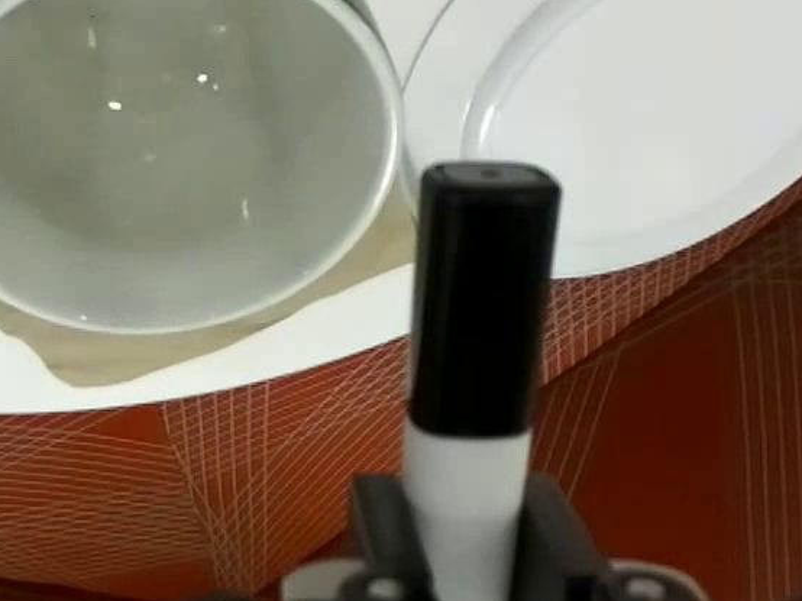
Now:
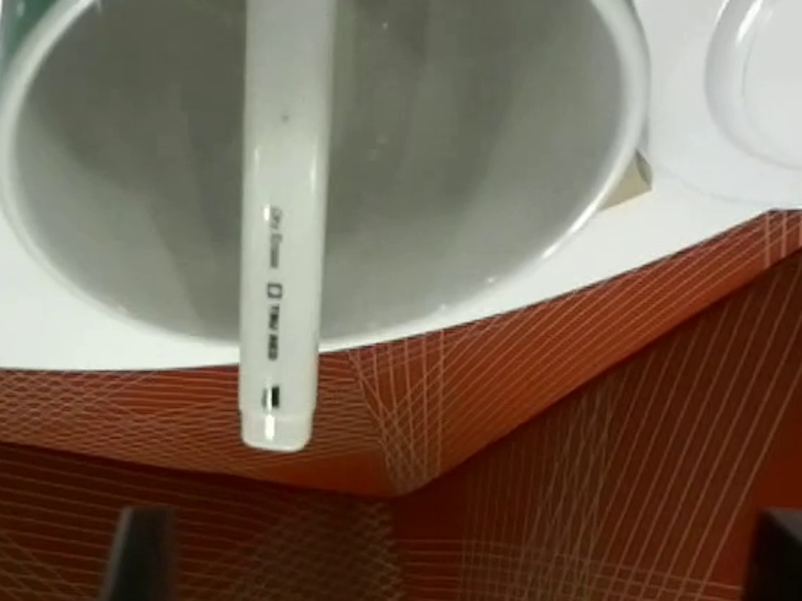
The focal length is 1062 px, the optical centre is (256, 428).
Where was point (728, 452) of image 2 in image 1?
hidden
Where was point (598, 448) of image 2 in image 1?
hidden
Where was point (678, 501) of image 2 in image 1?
hidden
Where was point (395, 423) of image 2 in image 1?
[223, 530]
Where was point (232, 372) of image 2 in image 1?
[69, 475]
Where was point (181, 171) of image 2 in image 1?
[51, 191]
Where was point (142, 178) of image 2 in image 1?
[20, 191]
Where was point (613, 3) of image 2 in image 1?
[376, 48]
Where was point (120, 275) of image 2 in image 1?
[3, 261]
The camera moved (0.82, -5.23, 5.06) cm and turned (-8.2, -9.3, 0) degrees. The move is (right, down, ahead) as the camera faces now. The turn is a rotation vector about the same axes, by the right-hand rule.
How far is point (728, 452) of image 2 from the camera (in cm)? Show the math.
In image 1: hidden, so can't triangulate
Depth ≈ 99.0 cm
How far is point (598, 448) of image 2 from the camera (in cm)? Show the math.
In image 1: hidden, so can't triangulate
Depth ≈ 111.6 cm
